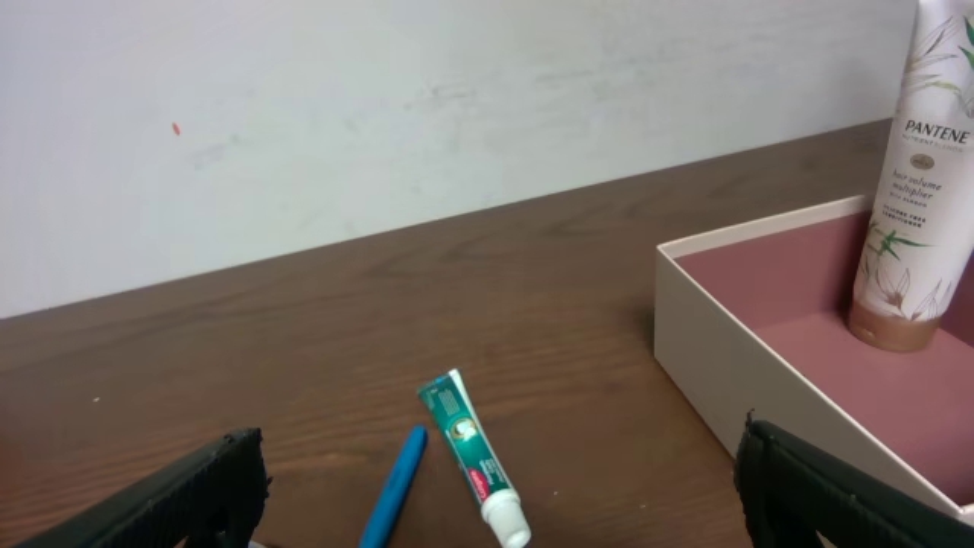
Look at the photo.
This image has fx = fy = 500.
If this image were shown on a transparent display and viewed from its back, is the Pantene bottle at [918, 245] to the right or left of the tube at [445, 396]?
Left
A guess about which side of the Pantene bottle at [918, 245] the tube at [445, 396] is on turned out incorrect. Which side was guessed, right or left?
Right
